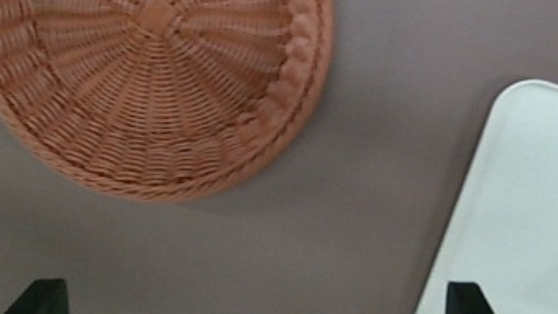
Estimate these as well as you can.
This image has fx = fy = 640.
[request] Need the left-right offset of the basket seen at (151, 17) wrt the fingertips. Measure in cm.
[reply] left by 12.0
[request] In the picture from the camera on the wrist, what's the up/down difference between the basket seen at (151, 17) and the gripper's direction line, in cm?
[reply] up by 4.4
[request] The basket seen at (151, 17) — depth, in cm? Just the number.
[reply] 54.1
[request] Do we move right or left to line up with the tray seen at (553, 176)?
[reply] right
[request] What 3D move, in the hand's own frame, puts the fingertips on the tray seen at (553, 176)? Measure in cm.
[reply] right by 22.5, down by 9.2 and forward by 37.8
